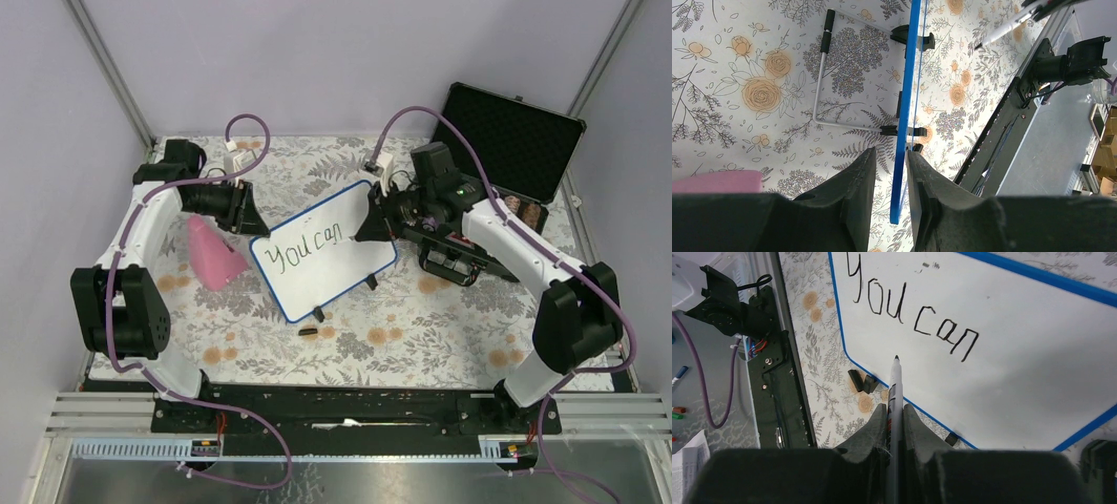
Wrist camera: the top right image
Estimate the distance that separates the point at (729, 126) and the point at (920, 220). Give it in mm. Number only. 253
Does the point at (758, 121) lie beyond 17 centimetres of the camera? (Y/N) Y.
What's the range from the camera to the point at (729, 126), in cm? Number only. 24.5
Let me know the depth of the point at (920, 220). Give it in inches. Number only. 3.0
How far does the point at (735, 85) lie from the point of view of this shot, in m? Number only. 0.246
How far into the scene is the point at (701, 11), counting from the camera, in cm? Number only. 22.8
